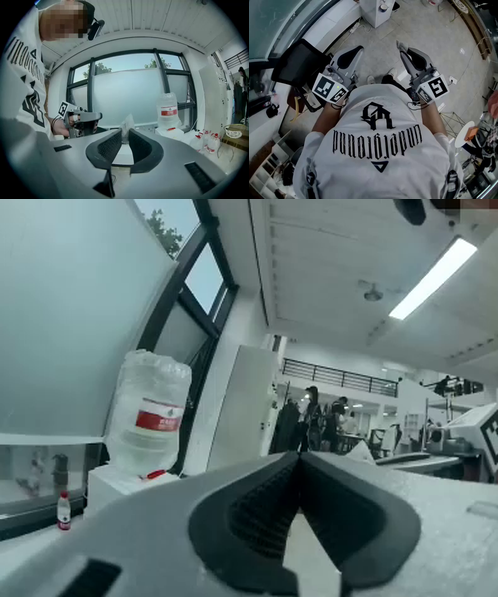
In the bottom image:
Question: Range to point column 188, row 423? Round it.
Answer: That's 2.09m.

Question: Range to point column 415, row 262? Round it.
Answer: That's 1.09m.

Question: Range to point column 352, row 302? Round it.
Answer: That's 2.15m.

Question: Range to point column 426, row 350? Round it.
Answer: That's 2.56m.

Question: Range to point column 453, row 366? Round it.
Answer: That's 2.41m.

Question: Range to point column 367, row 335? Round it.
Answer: That's 2.85m.

